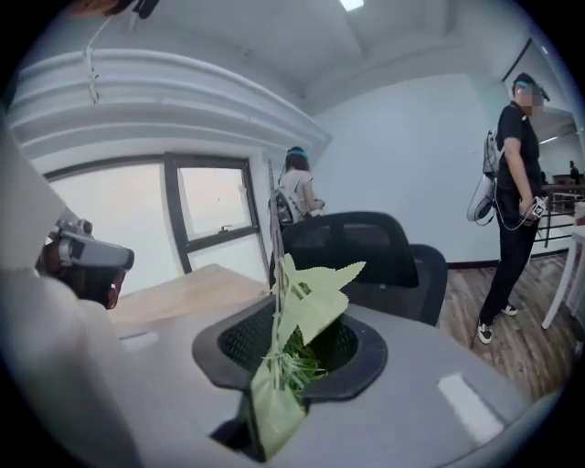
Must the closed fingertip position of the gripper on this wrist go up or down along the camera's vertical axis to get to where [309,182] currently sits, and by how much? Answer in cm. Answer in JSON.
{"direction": "up", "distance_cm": 45.1}

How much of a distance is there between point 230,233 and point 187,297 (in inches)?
38.49

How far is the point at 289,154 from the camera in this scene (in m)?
1.176

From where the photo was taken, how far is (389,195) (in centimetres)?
151.1

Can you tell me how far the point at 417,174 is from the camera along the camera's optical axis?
1235mm

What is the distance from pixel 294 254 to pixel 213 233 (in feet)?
4.223

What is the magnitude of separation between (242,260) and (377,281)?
1562mm

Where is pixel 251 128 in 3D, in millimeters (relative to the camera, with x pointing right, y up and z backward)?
(-452, 1122, -1304)

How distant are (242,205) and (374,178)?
1.714 m

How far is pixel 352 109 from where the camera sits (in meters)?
1.505

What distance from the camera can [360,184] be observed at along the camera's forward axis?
1.726 metres

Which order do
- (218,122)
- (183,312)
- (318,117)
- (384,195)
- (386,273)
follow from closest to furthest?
(386,273), (183,312), (218,122), (384,195), (318,117)

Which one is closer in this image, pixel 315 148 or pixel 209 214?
pixel 209 214

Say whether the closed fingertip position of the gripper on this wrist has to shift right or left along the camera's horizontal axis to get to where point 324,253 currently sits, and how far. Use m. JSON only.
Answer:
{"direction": "right", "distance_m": 0.090}

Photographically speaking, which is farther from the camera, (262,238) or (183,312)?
(262,238)

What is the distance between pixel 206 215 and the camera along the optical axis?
1.286 meters

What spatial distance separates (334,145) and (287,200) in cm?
143.8

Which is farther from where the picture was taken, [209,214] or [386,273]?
[209,214]

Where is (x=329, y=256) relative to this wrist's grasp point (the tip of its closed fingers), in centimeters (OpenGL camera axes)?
(10.0, -1.5, -23.3)

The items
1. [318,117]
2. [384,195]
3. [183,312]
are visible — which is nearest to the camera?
[183,312]

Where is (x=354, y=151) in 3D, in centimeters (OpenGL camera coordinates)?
(85.2, 108.0, -167.1)

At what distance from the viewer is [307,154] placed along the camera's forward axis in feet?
7.095

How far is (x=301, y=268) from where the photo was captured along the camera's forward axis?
0.370 m

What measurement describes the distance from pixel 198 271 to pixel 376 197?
81.59 inches

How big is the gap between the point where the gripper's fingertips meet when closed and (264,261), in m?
1.772

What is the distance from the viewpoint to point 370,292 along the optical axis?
0.289 meters

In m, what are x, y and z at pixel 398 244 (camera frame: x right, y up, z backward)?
(0.203, -0.029, -0.225)
